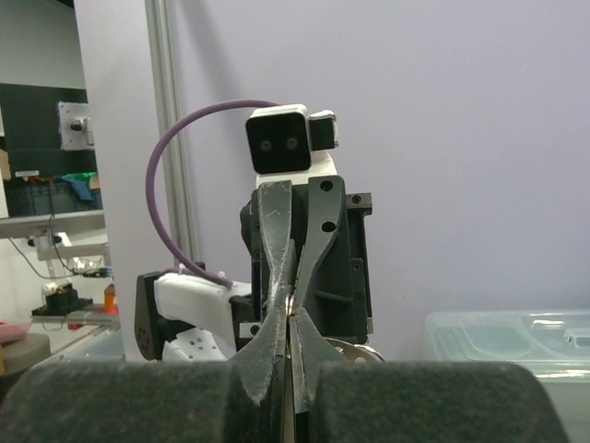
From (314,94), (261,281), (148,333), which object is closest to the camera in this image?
(261,281)

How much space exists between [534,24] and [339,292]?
1.841ft

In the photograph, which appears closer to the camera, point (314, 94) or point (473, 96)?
point (473, 96)

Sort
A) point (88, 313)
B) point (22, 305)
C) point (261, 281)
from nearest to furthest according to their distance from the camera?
point (261, 281), point (88, 313), point (22, 305)

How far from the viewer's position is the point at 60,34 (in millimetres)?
3224

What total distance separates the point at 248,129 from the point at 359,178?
0.42 m

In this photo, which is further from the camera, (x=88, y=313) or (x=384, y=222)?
(x=88, y=313)

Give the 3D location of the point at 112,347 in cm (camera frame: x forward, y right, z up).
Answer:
(117.5, -54.3, -37.3)

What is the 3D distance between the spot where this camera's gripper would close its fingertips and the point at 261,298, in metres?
0.10

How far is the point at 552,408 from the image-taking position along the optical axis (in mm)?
31

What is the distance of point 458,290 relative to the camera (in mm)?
640

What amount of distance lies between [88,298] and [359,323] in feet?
5.38

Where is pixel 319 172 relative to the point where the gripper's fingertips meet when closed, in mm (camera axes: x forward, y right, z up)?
(127, 19, 62)

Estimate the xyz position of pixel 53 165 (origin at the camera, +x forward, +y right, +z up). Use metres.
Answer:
(1.076, -0.653, 0.151)

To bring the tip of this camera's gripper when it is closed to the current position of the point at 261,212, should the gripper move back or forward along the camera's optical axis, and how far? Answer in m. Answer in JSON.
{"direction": "forward", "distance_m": 0.092}

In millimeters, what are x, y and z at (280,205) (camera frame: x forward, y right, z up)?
(239, -9, 10)

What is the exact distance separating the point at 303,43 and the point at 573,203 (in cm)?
47.9

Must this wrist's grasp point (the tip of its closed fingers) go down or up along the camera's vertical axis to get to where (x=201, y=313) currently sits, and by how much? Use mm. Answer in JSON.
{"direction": "down", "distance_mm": 75}

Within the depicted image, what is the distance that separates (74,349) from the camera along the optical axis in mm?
1207

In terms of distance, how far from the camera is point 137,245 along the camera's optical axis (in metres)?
0.97

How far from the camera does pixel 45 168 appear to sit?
3.486ft

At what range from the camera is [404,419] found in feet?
0.10

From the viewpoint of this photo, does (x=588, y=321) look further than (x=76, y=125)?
No

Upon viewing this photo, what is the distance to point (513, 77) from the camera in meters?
0.58

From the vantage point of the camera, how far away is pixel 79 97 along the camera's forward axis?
110.4 centimetres

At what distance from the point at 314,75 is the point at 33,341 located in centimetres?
257.0

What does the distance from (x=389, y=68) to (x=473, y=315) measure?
1.291ft
